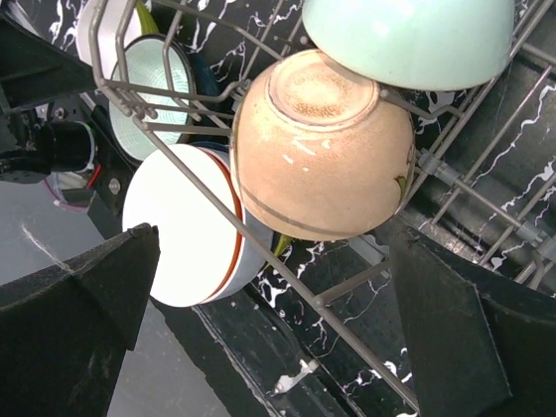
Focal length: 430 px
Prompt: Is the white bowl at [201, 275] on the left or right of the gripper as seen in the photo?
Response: Left.

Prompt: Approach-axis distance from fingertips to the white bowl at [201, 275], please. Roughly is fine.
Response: 6 cm.

